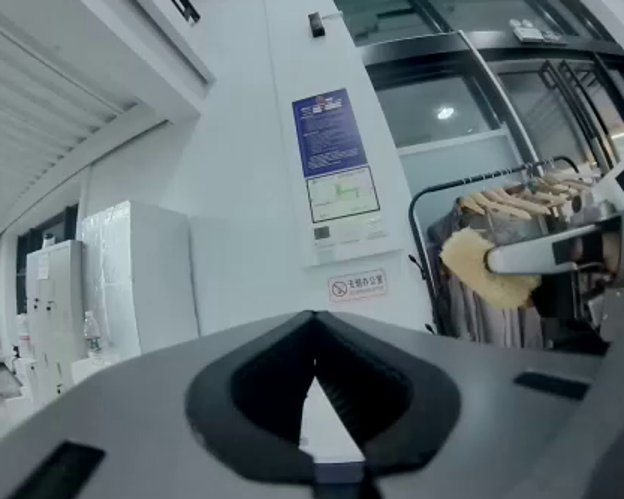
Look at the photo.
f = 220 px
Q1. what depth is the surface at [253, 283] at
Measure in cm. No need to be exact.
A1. Roughly 106 centimetres.

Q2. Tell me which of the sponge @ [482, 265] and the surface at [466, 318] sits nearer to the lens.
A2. The sponge @ [482, 265].

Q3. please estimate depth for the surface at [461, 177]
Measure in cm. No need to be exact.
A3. Roughly 119 centimetres.

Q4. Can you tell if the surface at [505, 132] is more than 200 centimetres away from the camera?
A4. No.

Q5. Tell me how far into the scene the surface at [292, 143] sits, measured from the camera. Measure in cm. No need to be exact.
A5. Roughly 103 centimetres.

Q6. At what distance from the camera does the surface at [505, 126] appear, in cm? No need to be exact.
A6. Roughly 114 centimetres.

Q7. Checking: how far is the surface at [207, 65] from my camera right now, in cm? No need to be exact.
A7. Roughly 106 centimetres.

